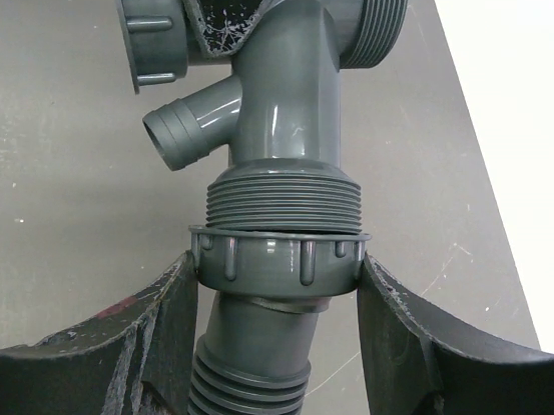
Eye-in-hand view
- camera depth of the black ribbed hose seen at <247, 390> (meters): 0.131
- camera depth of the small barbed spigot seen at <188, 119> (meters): 0.135
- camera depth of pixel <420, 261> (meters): 0.428
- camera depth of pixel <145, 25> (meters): 0.124
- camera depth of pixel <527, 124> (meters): 0.573
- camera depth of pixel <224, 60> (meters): 0.150
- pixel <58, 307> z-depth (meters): 0.222
